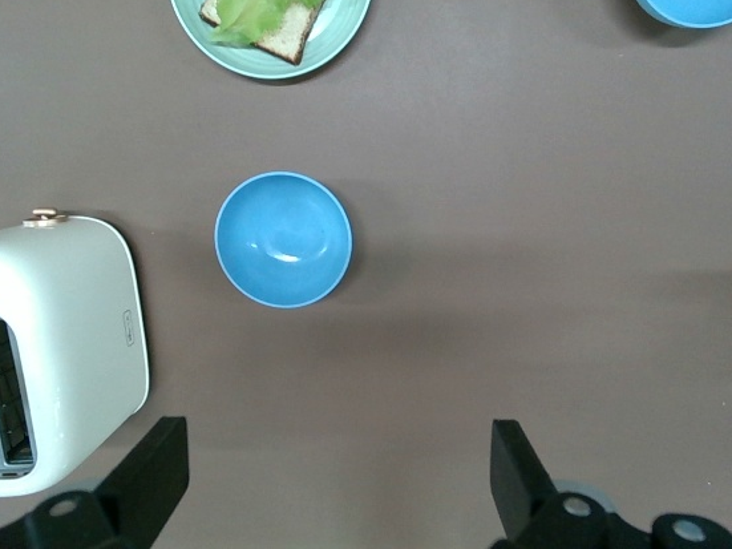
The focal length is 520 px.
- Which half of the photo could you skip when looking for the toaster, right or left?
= right
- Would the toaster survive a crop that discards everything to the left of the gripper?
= no
